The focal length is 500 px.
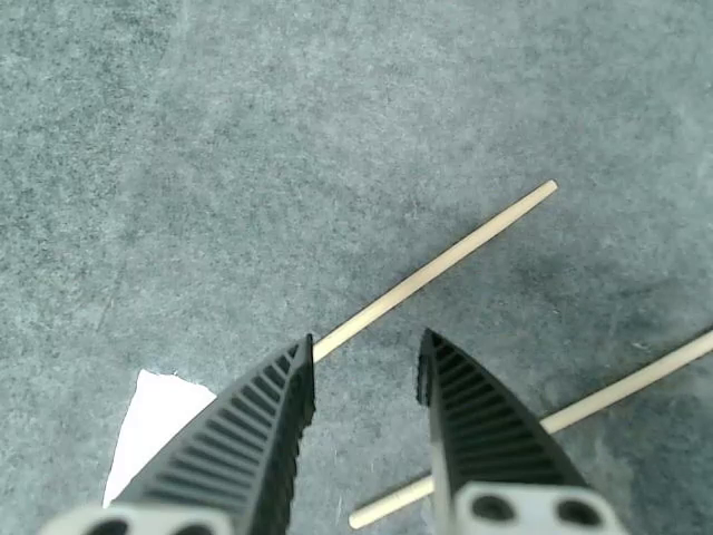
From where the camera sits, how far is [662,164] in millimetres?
191

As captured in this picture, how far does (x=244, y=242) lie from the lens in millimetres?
192

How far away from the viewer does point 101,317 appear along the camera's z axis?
192 mm

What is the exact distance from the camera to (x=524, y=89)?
192mm

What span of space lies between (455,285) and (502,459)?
0.11 m

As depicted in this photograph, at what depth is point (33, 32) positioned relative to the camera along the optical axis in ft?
0.65

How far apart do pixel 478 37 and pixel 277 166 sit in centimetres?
9.1

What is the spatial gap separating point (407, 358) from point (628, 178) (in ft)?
0.35

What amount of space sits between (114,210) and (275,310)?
0.07m

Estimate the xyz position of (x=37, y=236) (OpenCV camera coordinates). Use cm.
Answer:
(-12.2, -1.2, 19.4)

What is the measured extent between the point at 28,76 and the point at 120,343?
111 millimetres

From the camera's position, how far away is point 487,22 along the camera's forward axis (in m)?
0.19

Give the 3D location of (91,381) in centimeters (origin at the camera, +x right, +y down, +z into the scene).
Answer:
(-9.9, 4.3, 19.1)

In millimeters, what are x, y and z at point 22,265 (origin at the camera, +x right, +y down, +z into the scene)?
(-127, -1, 193)

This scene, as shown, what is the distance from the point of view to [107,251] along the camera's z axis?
19.3cm

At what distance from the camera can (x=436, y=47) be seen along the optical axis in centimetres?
19.3

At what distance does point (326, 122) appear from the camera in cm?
19.3

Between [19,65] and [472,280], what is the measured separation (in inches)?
7.67
